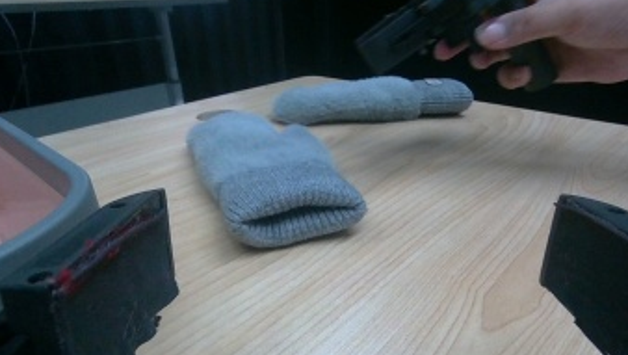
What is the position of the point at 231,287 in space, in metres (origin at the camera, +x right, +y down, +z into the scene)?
(-0.042, 0.056, 0.205)

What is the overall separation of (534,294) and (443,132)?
248mm

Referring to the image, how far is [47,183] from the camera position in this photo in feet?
0.451

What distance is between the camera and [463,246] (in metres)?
0.231

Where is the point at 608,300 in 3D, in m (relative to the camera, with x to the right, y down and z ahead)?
(0.056, 0.023, 0.074)

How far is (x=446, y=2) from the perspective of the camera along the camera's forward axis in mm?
245

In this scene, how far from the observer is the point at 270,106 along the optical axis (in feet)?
1.757

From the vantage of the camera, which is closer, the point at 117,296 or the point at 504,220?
the point at 117,296

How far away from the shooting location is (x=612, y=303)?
7.3 cm

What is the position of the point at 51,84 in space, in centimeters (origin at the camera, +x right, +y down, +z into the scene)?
(-101.1, -35.6, 157.2)

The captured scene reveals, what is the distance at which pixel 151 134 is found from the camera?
1.453ft

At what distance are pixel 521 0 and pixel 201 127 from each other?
0.848 feet

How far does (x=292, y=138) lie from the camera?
0.333 metres

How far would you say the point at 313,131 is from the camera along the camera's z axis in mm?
434

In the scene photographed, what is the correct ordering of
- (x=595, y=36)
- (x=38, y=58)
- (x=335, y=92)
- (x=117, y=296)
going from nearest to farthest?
(x=117, y=296)
(x=595, y=36)
(x=335, y=92)
(x=38, y=58)

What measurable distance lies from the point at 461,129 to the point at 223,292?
32.1 cm

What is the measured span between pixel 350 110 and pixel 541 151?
0.625 ft

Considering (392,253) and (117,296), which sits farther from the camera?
(392,253)

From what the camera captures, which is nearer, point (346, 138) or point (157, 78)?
point (346, 138)

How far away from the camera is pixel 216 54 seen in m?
1.808

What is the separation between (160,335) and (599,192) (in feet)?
0.982

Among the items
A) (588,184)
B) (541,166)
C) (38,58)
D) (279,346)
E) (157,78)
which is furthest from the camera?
(157,78)

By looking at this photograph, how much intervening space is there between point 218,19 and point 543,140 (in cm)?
162.4
